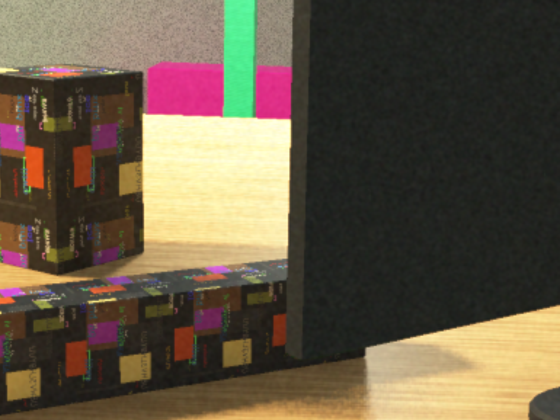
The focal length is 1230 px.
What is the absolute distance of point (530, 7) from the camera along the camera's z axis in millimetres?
372

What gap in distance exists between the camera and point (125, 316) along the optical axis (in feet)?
1.809

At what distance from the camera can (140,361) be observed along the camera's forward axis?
0.559 meters

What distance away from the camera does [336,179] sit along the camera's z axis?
1.118 ft

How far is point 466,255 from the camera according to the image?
1.232 feet

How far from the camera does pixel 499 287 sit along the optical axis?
0.387 metres
